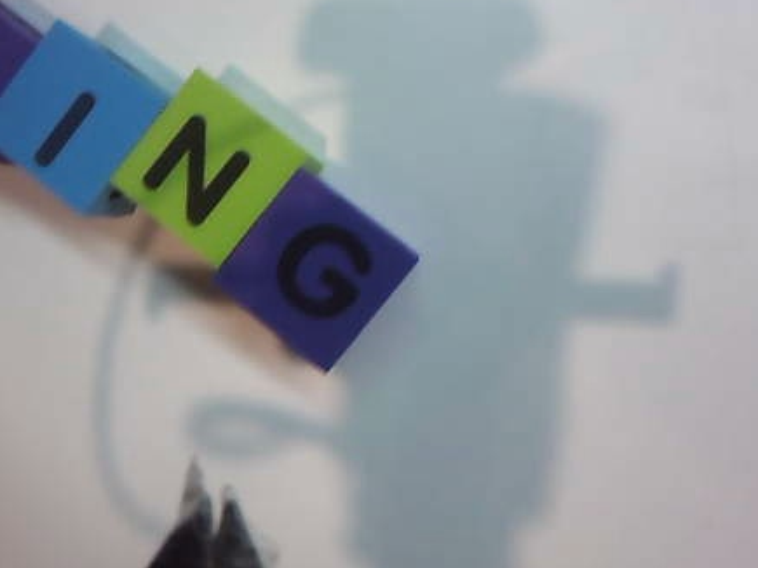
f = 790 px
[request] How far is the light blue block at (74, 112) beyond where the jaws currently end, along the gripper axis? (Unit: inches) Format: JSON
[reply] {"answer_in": 7}
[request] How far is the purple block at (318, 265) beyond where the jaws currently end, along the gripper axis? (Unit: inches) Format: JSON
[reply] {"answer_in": 6}
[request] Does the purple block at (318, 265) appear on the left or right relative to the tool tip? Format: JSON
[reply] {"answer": "right"}
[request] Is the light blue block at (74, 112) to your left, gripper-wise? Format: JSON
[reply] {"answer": true}
